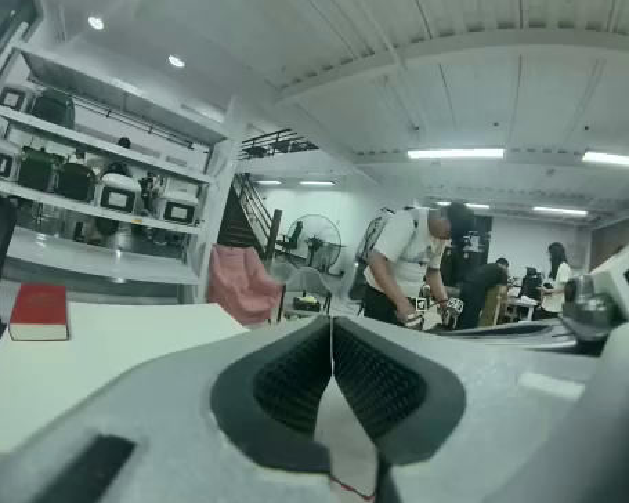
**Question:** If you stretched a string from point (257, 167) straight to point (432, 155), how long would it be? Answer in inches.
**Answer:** It's about 204 in.

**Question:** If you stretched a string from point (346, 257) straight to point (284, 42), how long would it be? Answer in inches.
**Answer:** It's about 179 in.

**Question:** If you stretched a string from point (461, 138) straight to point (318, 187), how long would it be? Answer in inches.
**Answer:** It's about 154 in.

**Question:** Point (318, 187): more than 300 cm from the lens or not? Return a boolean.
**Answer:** true

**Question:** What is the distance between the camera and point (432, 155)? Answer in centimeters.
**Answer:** Approximately 227 cm.

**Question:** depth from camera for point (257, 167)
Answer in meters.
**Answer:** It's about 6.04 m away.

